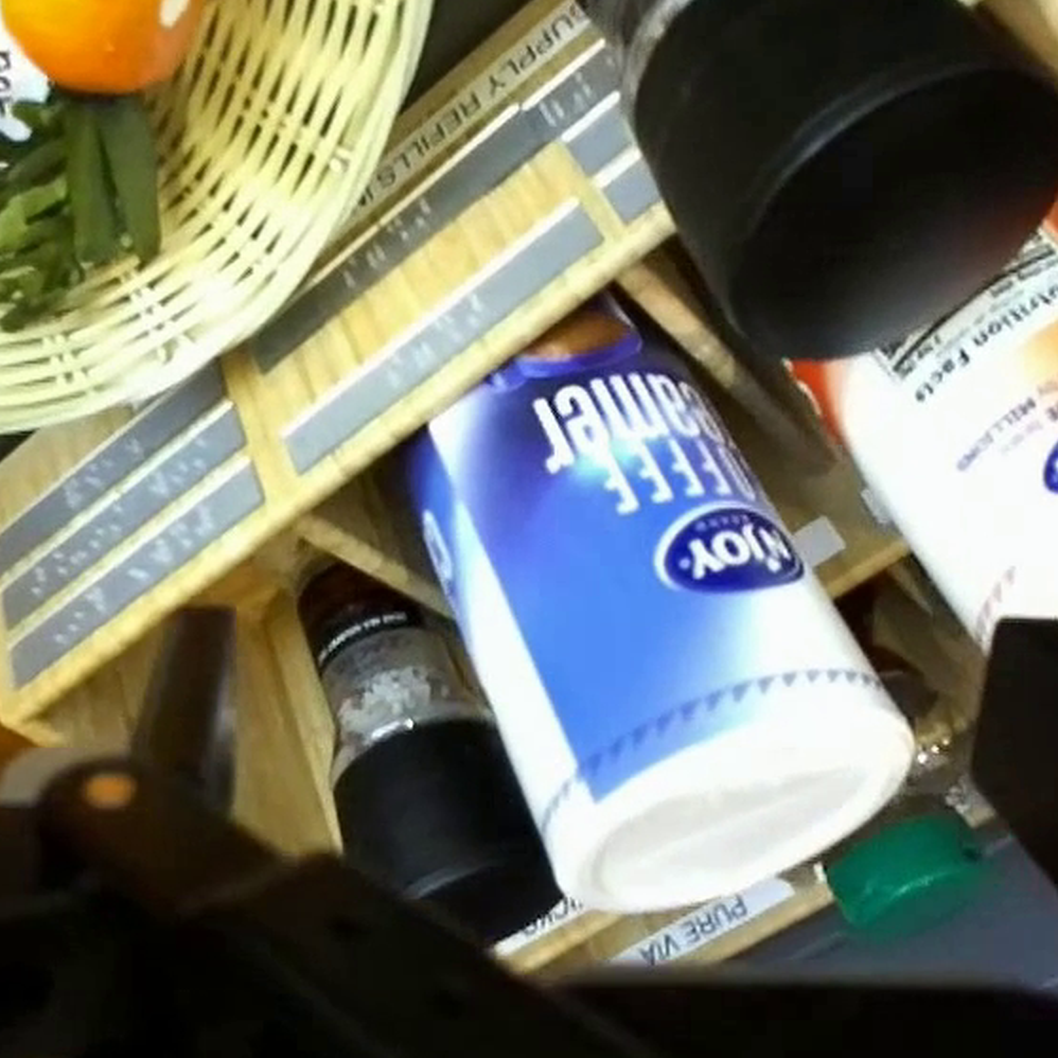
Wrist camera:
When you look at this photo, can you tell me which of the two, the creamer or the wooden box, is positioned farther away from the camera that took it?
The wooden box
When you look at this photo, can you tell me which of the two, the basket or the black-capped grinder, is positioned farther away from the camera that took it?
The basket
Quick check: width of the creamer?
7.3 centimeters
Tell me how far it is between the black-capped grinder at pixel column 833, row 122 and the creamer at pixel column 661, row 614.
10.5 centimeters
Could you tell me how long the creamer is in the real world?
12.6 centimeters
